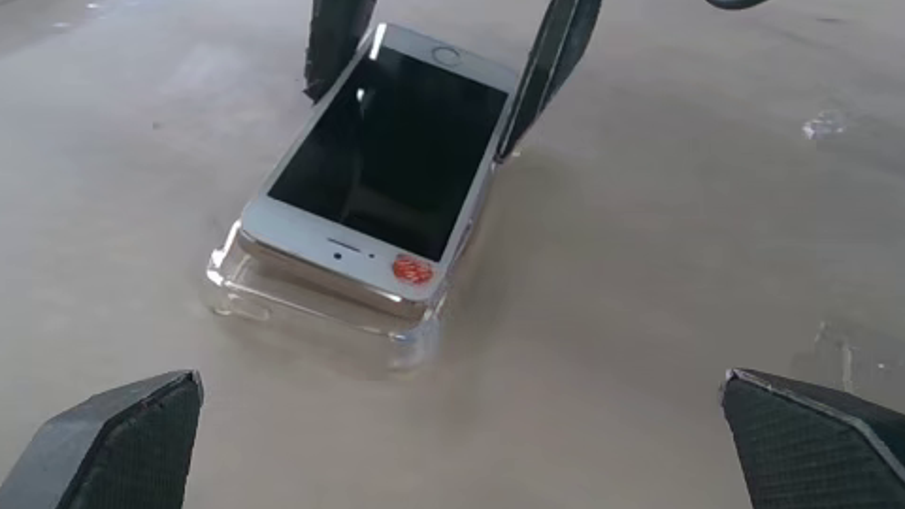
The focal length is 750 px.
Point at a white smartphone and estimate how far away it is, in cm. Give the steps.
Position in the image: (376, 195)
Edges: (303, 130), (479, 203)
Apparent size = √((479 − 303)² + (203 − 130)²) = 191 px
True size ≈ 5.5 cm
Distance from the camera = focal length × true size ÷ apparent size = 750 × 5.5 ÷ 191 = 21.6 cm
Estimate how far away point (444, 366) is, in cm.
17.0
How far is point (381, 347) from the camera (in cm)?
17.2
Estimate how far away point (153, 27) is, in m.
0.254
